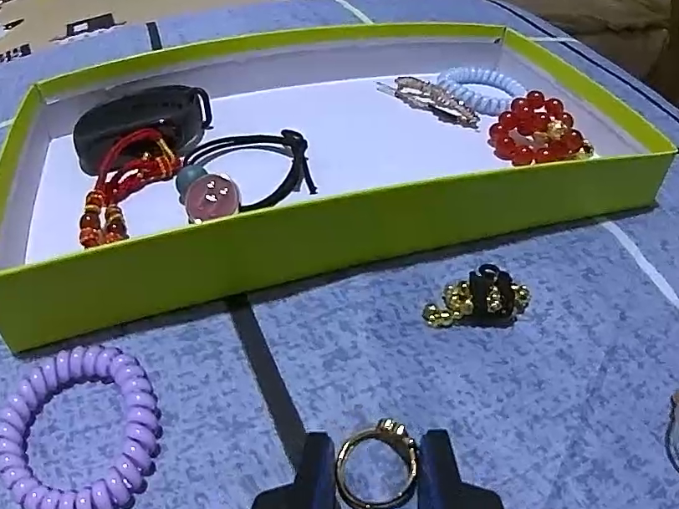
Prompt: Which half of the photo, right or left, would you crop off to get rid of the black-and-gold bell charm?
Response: right

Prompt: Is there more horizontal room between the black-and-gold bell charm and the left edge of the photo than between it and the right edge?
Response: yes

